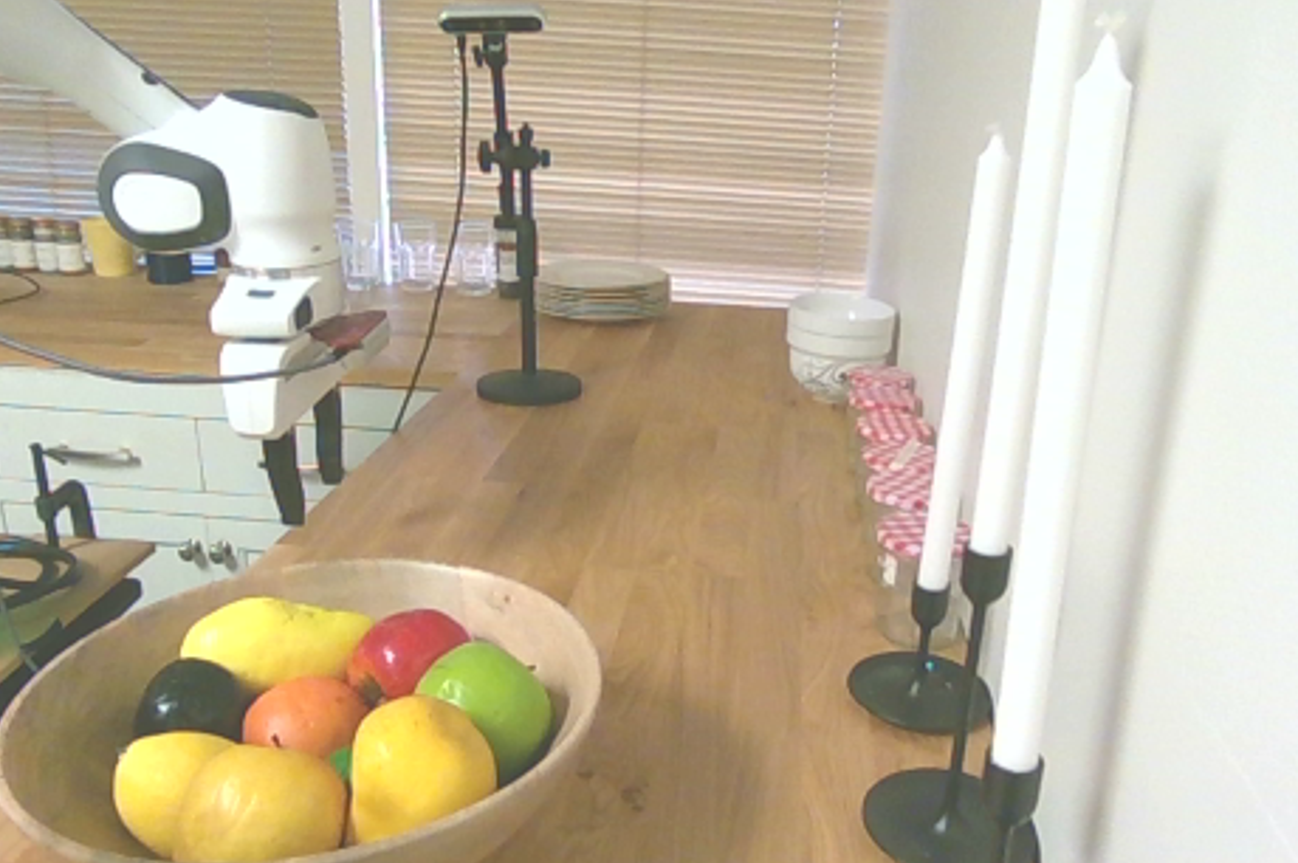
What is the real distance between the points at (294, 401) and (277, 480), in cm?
7.5
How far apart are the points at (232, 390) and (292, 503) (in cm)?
12.7
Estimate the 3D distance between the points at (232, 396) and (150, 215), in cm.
15.1
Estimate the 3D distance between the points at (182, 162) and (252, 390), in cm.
18.0
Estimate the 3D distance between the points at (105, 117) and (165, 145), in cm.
14.7
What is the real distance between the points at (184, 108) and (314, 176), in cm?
18.3
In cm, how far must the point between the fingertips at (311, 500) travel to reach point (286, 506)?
5.3
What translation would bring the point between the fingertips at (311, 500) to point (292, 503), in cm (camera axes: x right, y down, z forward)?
0.2, -0.1, -5.5
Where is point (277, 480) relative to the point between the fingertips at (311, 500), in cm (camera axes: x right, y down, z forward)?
-0.5, -2.0, -6.6
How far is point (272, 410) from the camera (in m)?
0.85
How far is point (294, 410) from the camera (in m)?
0.90
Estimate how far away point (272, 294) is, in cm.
86.8
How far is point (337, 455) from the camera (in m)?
1.02
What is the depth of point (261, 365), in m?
0.85
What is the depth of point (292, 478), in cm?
92.3
